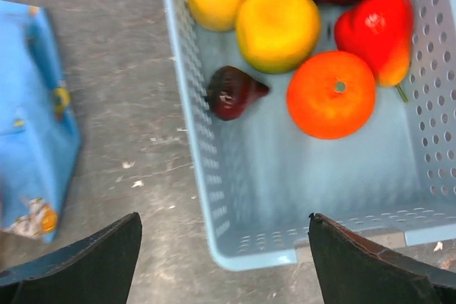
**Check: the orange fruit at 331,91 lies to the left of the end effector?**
No.

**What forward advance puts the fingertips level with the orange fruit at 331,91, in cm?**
About 13.1 cm.

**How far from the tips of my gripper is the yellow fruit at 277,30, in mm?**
About 182 mm.

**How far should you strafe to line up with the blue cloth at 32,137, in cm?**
18.8 cm to the left.

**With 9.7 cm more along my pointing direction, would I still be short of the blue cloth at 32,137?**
Yes.

